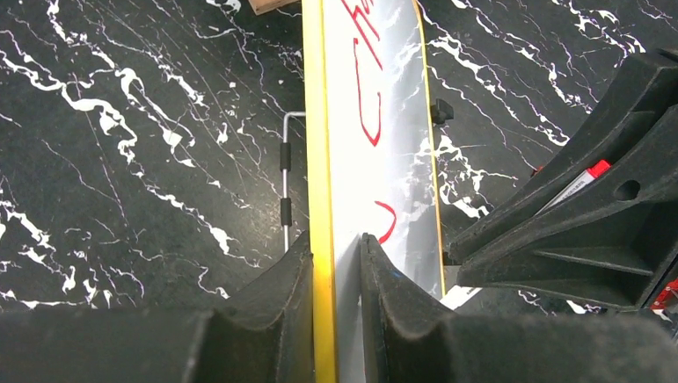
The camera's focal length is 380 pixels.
Estimate the distance between the camera and the spot at (112, 232).
Answer:
~35.1 centimeters
Estimate the distance between the camera and the spot at (266, 174).
Answer:
~37.7 centimeters
Estimate the distance between the camera and the spot at (35, 14).
Answer:
~37.5 centimeters
Estimate the distance between the camera and the spot at (345, 274).
Answer:
~12.4 centimeters
Estimate the distance between the camera and the spot at (441, 5).
Answer:
~43.2 centimeters
